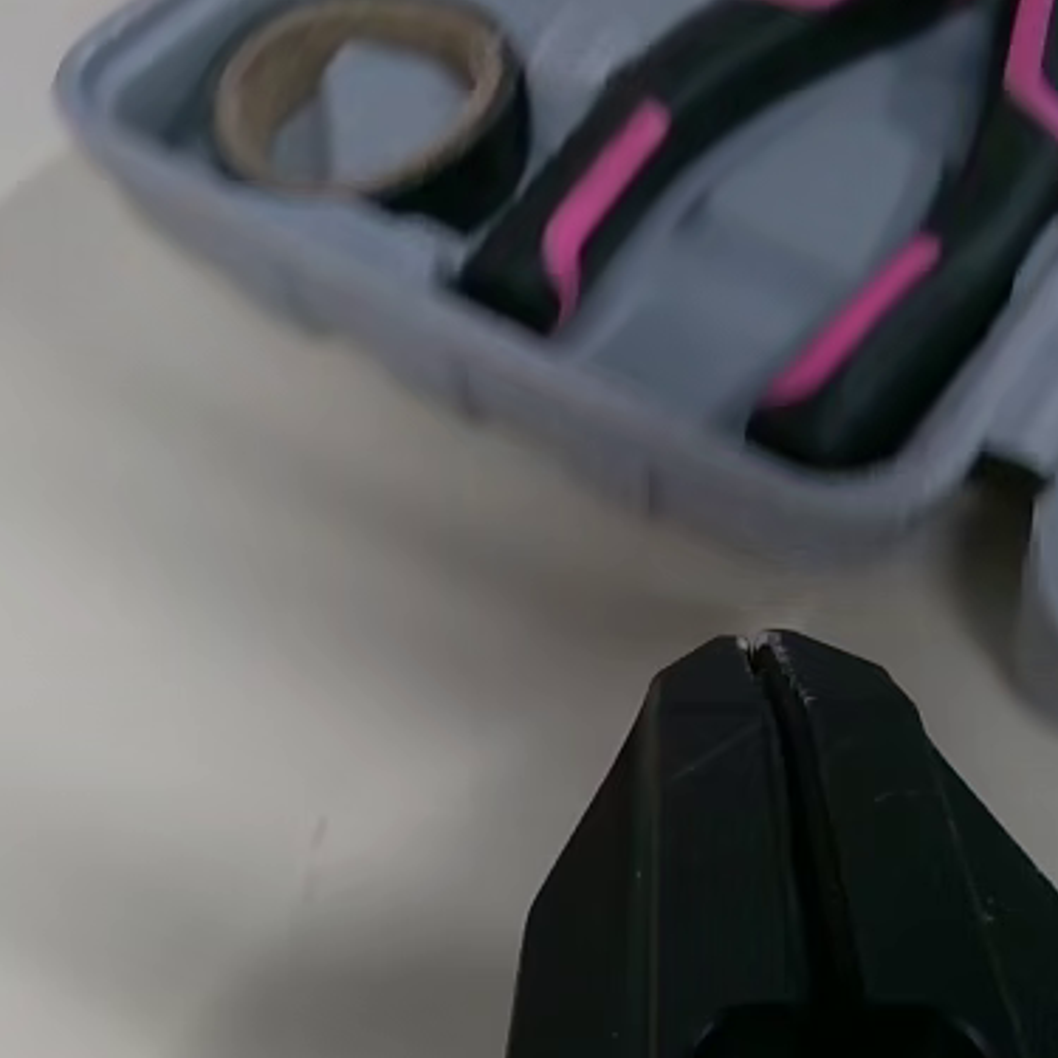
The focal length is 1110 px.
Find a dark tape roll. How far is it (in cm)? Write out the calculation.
Position in the image: (458, 179)
Edge pixels: (224, 63), (530, 129)
Apparent size = √((530 - 224)² + (129 - 63)²) = 313 px
True size ≈ 4.1 cm
Distance = focal length × true size / apparent size = 1110 × 4.1 / 313 = 14.5 cm
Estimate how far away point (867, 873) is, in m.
0.063
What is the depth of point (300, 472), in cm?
13.0
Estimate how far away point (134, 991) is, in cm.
10.4
